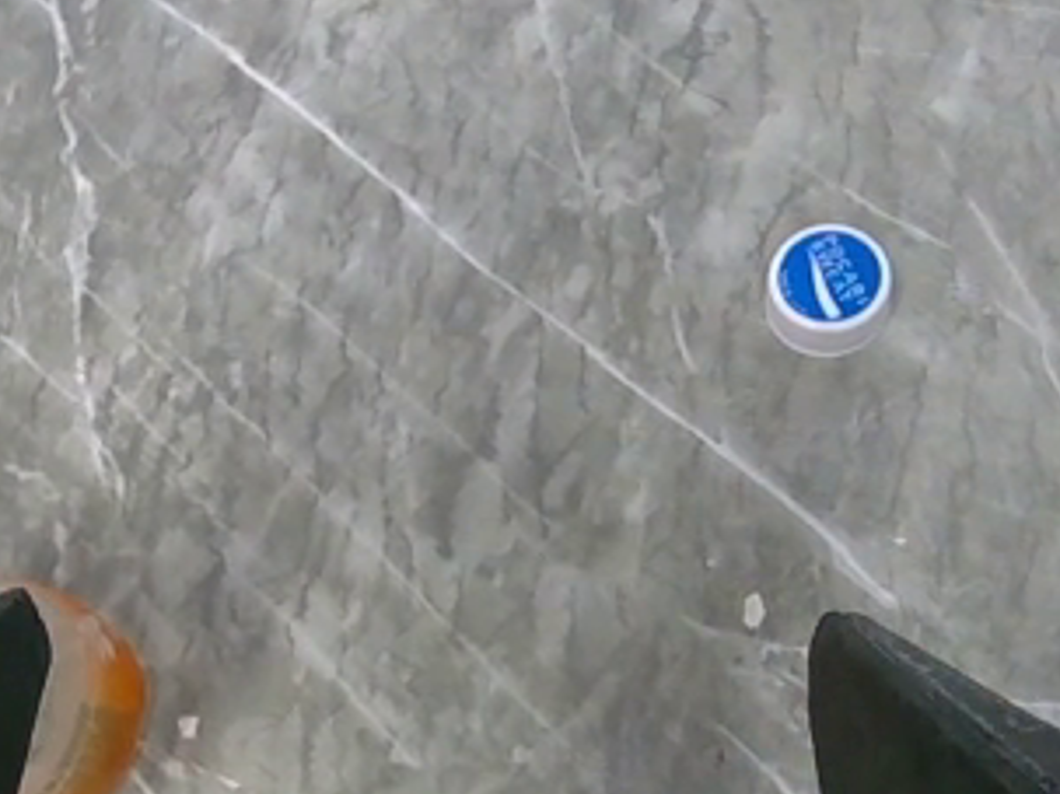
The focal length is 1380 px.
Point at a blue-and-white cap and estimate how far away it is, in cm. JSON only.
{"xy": [834, 267], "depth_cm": 33.2}
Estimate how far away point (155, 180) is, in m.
0.399
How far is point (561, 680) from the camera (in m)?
0.329
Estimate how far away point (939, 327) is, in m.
0.339
